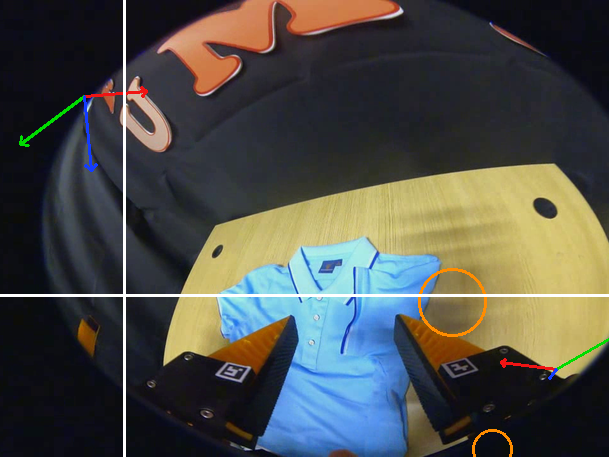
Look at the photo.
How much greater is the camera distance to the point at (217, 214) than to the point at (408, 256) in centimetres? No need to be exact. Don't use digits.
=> Forty centimetres.
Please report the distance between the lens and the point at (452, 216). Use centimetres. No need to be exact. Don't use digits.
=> Twenty-seven centimetres.
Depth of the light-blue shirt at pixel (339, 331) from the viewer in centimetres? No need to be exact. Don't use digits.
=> Twenty-four centimetres.
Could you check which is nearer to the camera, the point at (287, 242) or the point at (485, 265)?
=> The point at (485, 265).
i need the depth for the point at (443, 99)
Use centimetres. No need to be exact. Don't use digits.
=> Eighteen centimetres.
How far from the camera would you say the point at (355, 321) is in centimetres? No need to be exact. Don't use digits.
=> Twenty-four centimetres.
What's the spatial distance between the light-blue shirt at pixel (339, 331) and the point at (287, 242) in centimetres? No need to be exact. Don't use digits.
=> Twenty-five centimetres.
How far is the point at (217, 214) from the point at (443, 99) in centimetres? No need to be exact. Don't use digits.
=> Seventy-one centimetres.
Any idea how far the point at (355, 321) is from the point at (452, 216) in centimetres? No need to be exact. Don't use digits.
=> Twenty-four centimetres.
